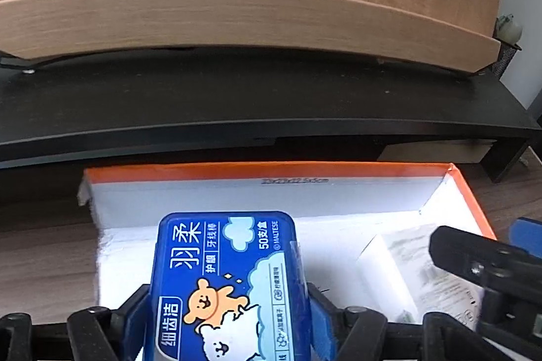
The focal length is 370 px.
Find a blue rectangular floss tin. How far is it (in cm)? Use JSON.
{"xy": [230, 319], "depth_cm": 12.3}
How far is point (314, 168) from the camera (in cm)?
19.4
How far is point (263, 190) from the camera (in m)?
0.197
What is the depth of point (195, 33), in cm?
17.9
